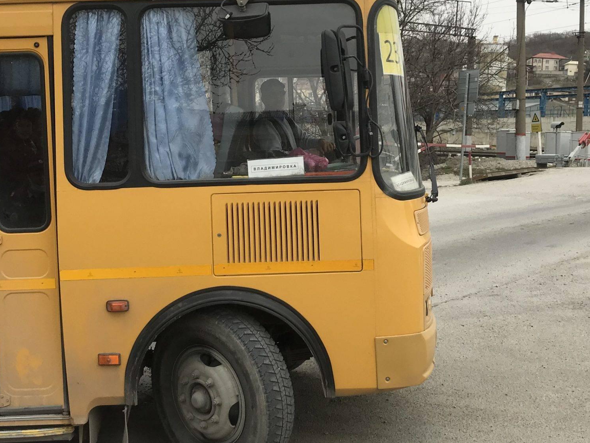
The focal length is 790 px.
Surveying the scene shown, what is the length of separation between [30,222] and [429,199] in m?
2.20

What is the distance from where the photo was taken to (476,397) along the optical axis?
539 cm

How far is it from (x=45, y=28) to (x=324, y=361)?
2250 mm

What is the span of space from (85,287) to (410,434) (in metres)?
2.11

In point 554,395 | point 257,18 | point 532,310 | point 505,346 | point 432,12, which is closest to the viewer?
point 257,18

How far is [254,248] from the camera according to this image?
406cm

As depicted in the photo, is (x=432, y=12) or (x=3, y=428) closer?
(x=3, y=428)

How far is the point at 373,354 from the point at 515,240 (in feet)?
27.6

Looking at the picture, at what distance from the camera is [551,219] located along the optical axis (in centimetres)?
1426

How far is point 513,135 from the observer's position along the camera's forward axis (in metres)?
31.5

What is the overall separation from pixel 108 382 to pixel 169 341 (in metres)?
0.37

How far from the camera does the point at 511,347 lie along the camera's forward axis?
6569 mm

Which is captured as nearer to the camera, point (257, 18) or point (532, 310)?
point (257, 18)

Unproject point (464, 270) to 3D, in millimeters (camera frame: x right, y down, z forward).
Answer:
(2123, 606, 9850)

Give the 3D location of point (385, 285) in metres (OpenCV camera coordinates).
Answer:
(0.47, 0.33, 4.06)

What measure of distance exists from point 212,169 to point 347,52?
92cm

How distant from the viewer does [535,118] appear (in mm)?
36854

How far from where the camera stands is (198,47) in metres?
4.06

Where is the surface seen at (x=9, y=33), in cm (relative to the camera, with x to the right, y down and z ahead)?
(-147, -97, 405)

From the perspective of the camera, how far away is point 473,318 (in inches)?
296

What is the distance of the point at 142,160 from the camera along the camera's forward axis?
406 centimetres

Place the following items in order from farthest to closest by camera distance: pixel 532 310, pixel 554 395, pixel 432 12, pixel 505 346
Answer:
pixel 432 12
pixel 532 310
pixel 505 346
pixel 554 395

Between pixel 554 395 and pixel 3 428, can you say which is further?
pixel 554 395
